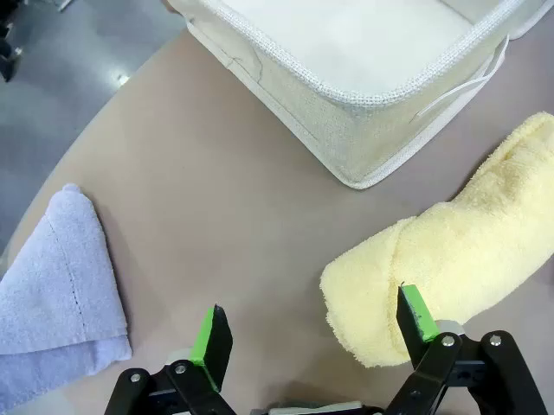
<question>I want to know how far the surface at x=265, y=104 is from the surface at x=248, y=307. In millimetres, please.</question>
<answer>~175 mm</answer>
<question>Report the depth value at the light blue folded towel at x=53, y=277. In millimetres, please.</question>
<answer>I'd estimate 218 mm.</answer>
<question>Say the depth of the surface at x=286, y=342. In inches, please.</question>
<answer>Its depth is about 9.5 in.</answer>
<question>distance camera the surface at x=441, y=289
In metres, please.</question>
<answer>Roughly 0.151 m from the viewpoint.</answer>
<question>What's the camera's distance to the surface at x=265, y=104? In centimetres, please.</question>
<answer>It's 26.5 cm away.</answer>
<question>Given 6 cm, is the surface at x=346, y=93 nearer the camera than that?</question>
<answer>no</answer>
